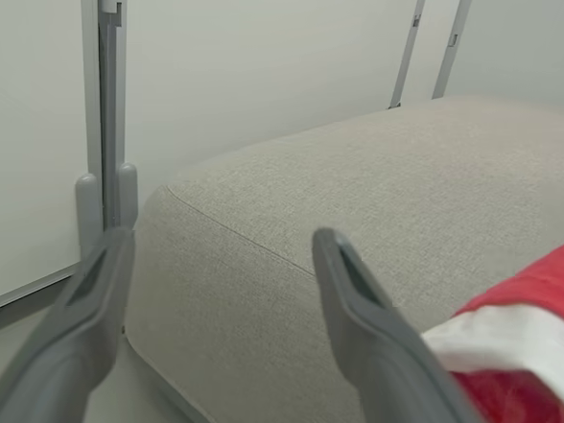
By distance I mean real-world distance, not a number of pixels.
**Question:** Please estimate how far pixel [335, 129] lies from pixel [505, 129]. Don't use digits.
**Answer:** Twenty-seven centimetres

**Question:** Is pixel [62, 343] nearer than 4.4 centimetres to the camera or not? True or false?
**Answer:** False

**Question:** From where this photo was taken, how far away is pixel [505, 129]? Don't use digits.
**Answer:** Seventy-six centimetres

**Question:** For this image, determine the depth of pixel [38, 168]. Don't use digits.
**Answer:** Sixty-five centimetres

